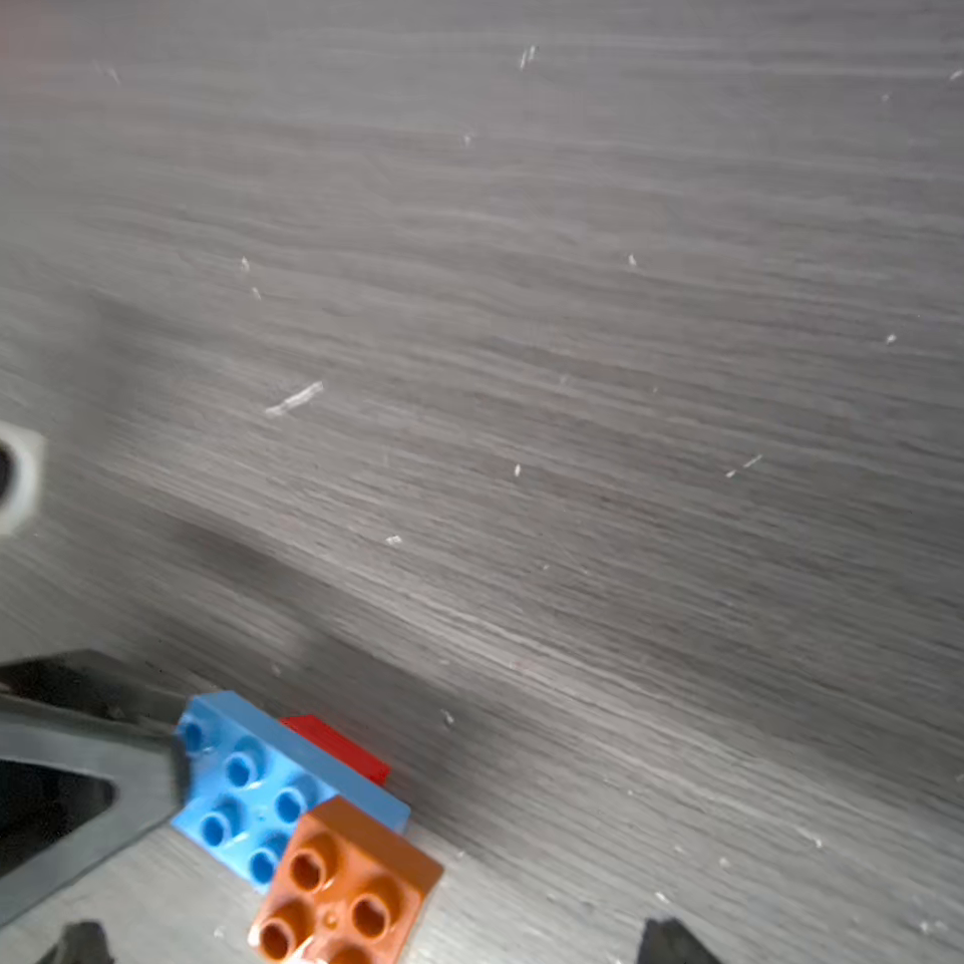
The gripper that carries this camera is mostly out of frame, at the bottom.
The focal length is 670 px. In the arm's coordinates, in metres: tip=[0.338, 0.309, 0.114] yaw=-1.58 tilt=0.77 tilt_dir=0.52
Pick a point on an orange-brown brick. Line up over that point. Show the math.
Orange-brown brick: at (344, 913)
Going straight down, the gripper lands at: (552, 837)
Offset right in the picture ≈ -0.032 m
Offset up in the picture ≈ -0.008 m
Picture right, in the arm's axes = (cos(yaw), sin(yaw)) = (cos(-1.58), sin(-1.58)) = (-0.009, -1.000)
Picture up, in the arm's axes = (-sin(yaw), cos(yaw)) = (1.000, -0.009)
Move = offset right * picture right + offset up * picture up = -0.032 * (-0.009, -1.000) + (-0.008) * (1.000, -0.009) = (-0.008, 0.032) m
Goal = tip + move = (0.338, 0.309) + (-0.008, 0.032) = (0.330, 0.341) m
Distance to move = sqrt((-0.008)^2 + 0.032^2) = 0.033 m
Lined up before the move (within 0.02 m)? 0.033 >= 0.02, so no
